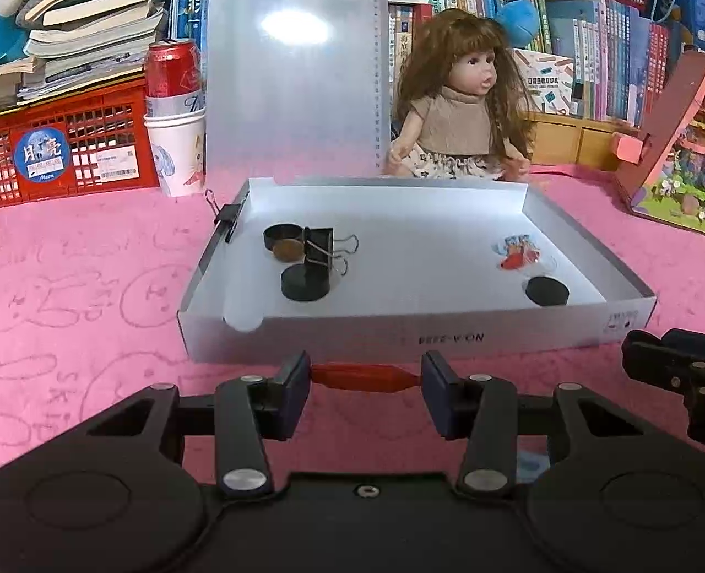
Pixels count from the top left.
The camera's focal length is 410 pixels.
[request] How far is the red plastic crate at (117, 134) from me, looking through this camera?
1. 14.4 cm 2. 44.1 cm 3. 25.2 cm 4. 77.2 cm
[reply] 2
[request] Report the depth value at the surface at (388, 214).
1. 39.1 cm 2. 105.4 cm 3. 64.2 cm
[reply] 1
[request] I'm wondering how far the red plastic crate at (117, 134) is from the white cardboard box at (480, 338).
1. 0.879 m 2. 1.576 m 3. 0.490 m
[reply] 3
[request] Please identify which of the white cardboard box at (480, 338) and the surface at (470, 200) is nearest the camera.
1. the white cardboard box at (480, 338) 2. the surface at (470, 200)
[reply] 1
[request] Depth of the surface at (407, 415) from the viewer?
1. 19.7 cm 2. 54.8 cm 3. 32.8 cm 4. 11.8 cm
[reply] 1
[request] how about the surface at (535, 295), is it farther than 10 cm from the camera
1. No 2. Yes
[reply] 2
